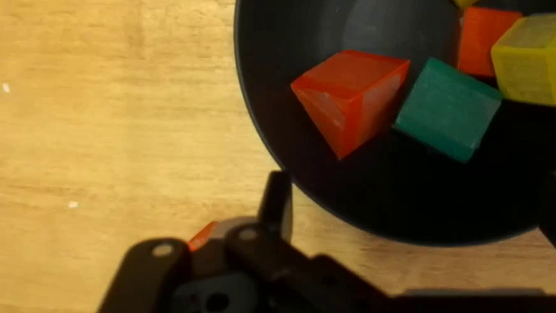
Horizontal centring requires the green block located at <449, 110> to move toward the left.
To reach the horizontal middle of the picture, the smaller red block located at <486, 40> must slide left.
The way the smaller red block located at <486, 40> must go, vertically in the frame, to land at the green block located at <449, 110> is down.
